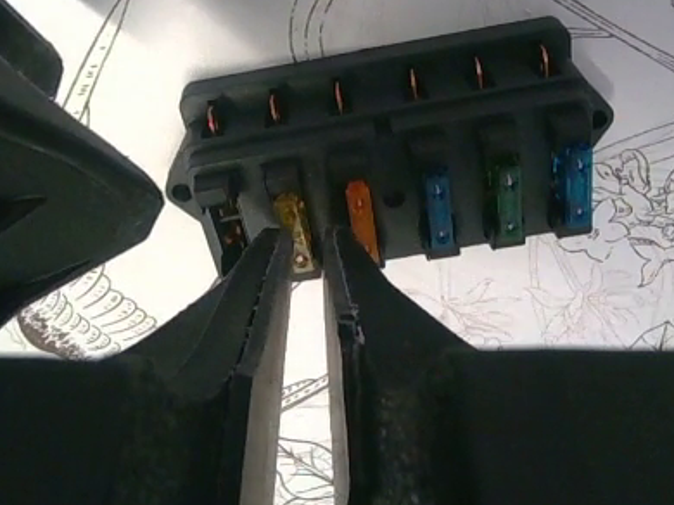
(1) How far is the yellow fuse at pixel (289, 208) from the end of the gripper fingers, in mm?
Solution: 8 millimetres
